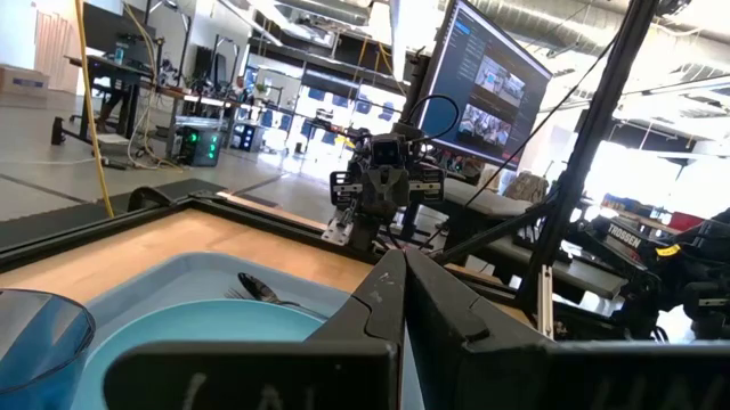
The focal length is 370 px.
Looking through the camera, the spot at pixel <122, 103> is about 4.36 metres away.
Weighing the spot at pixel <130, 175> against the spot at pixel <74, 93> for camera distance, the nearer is the spot at pixel <130, 175>.
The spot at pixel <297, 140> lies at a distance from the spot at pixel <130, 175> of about 2.71 metres.
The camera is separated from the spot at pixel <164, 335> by 0.36 metres.
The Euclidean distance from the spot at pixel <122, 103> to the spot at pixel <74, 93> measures 1.34 metres.
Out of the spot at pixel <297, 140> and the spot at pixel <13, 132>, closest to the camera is the spot at pixel <13, 132>.
